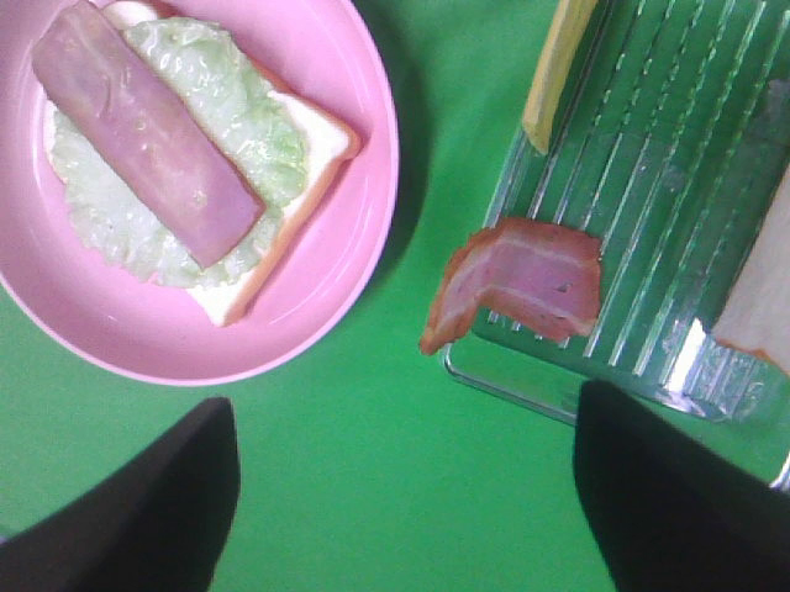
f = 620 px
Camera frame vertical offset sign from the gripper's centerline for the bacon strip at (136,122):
up
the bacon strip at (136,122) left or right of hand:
left
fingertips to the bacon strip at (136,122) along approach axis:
6.9 in
